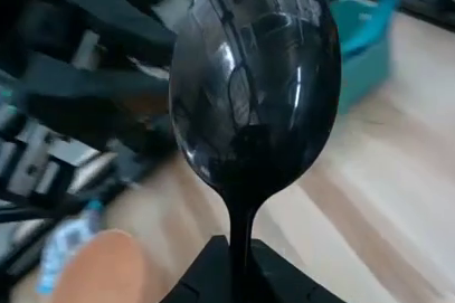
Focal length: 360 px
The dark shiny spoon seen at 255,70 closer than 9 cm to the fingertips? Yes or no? Yes.
